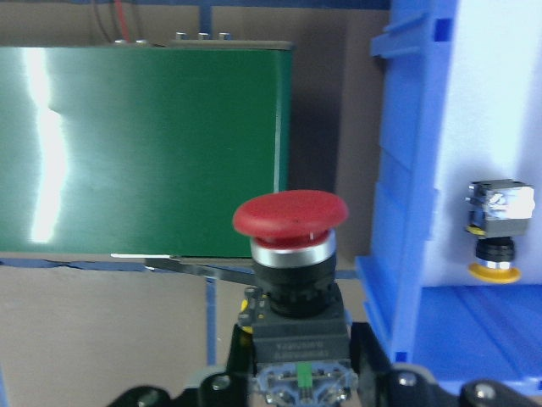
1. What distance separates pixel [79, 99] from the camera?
Approx. 0.262 m.
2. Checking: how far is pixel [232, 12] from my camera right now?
Approx. 0.306 m.
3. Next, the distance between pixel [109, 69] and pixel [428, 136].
Approx. 0.202 m.
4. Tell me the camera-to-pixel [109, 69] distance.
Approx. 0.255 m.
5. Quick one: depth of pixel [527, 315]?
Approx. 0.327 m.
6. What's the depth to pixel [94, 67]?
Approx. 0.255 m.
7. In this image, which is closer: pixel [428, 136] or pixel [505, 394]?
Pixel [505, 394].
